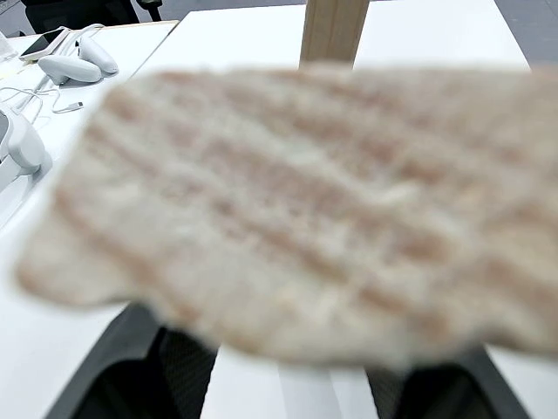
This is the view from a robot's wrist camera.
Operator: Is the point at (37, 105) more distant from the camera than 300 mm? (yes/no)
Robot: Yes
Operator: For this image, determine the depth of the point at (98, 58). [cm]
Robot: 46.8 cm
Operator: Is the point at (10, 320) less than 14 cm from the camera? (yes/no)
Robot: No
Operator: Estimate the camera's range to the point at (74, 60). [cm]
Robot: 45.2 cm
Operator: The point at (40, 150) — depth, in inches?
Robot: 14.0 in
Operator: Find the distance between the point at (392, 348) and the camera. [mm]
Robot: 47 mm
